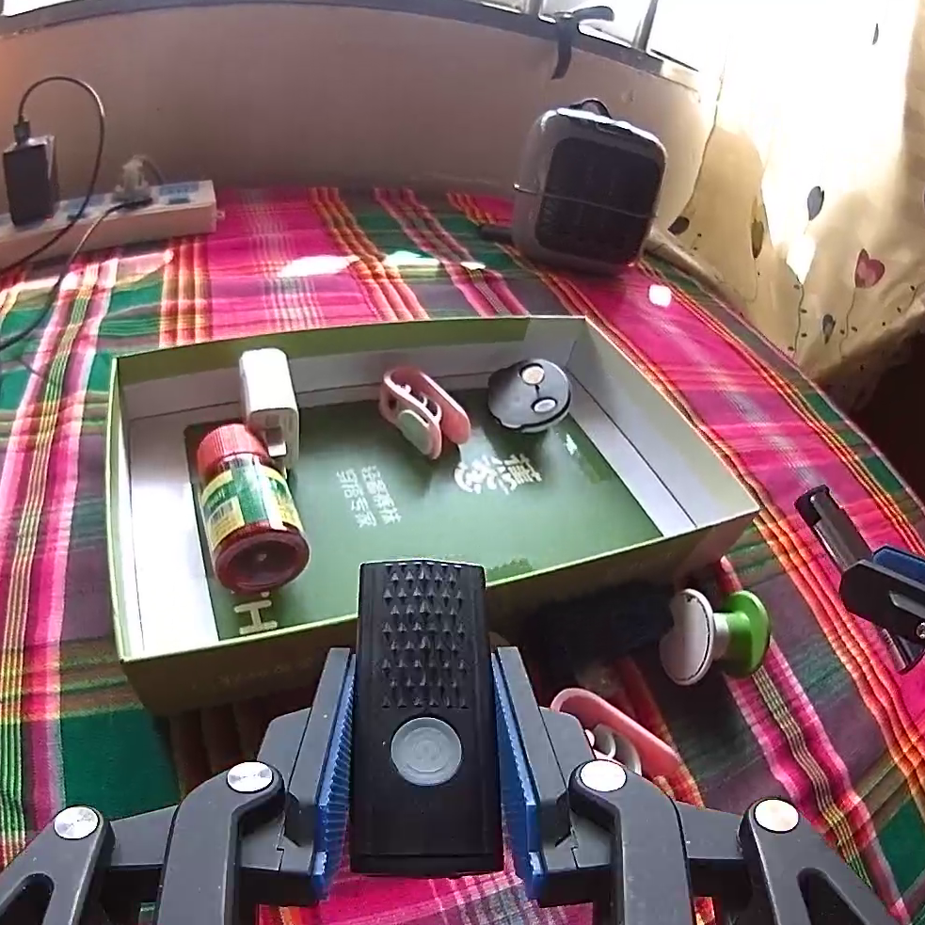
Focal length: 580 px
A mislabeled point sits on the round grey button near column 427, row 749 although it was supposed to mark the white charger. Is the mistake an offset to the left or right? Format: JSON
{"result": "right"}
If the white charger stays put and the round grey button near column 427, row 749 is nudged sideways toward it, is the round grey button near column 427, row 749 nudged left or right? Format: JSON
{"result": "left"}
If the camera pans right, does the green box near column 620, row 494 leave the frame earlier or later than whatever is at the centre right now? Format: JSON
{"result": "later"}
